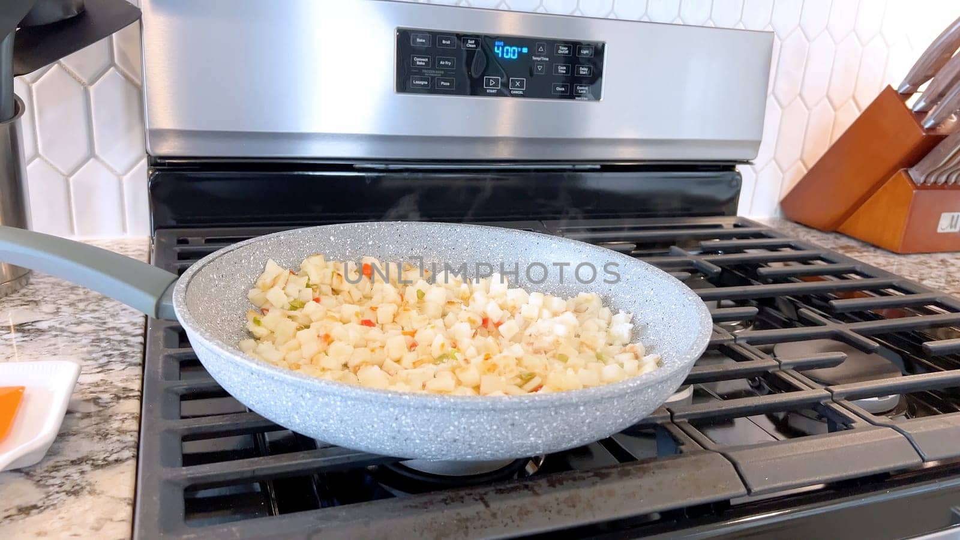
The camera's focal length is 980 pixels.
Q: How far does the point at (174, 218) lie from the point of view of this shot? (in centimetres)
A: Approximately 98 cm
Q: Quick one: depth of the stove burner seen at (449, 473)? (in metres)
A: Approximately 0.65 m
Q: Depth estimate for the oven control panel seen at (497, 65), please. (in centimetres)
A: Approximately 101 cm
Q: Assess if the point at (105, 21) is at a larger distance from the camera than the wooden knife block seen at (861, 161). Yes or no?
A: No
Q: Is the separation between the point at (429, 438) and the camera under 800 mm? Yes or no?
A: Yes
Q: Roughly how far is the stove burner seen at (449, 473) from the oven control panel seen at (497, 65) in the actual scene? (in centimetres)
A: Approximately 50 cm
